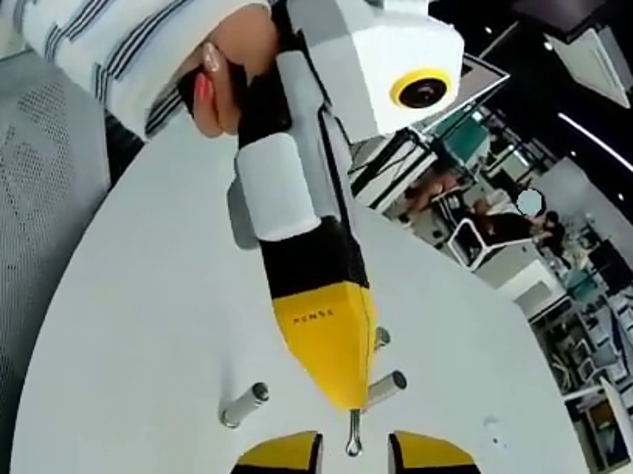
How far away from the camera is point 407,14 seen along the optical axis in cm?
10.9

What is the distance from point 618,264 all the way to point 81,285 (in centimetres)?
440.9

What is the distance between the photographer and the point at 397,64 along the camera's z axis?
11.6cm

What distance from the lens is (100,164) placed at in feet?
0.954

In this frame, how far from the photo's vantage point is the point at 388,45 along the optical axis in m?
0.108

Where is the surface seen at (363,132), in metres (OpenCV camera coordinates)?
(0.024, -0.055, 0.164)

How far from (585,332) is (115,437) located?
5.473 meters

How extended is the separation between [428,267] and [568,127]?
5613mm

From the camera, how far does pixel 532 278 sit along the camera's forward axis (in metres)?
3.021

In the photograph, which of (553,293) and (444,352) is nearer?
(444,352)

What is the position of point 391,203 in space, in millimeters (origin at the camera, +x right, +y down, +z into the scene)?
(543, -252, 2358)

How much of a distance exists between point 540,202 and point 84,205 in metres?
2.644

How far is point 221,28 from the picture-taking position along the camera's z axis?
121mm

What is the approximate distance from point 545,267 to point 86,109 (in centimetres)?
383.8

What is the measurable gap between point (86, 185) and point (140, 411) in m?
0.226

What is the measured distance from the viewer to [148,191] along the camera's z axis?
1.133 feet

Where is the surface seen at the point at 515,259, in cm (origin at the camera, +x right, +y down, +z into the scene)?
(211.1, 17.2, 304.7)

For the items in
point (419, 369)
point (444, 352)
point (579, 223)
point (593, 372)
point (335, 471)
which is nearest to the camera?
point (335, 471)

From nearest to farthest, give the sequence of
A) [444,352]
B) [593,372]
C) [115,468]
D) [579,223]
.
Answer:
[115,468], [444,352], [593,372], [579,223]

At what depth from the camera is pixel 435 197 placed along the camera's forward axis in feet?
7.381

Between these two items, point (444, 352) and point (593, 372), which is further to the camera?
point (593, 372)

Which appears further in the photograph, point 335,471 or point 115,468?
point 335,471

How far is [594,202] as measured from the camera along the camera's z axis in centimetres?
428.9
